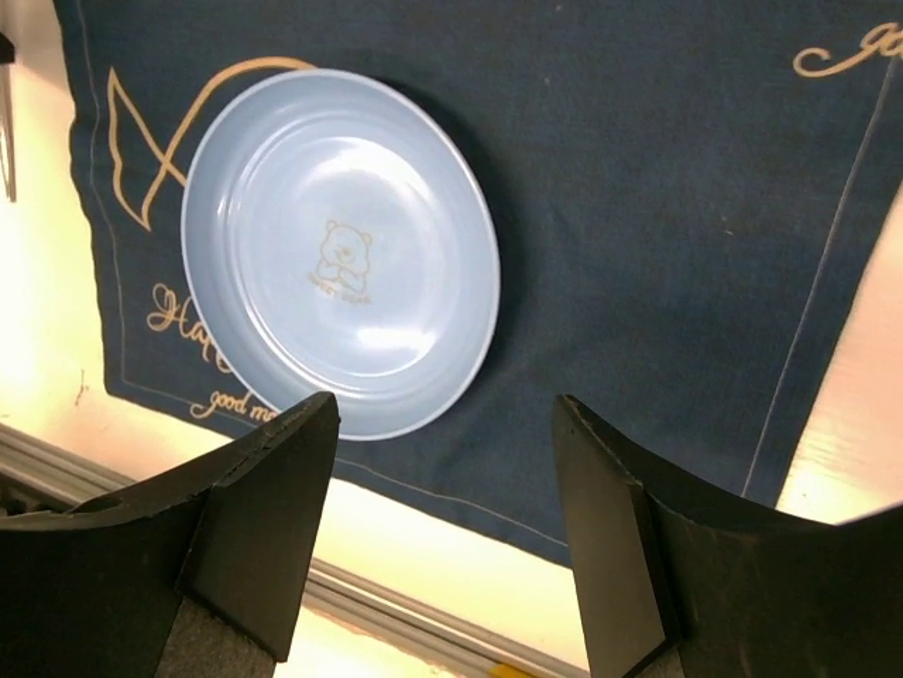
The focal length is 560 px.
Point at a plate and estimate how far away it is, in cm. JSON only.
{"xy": [339, 254], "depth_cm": 31.9}
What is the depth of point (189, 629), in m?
0.072
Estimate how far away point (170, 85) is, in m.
0.330
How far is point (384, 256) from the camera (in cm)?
30.9
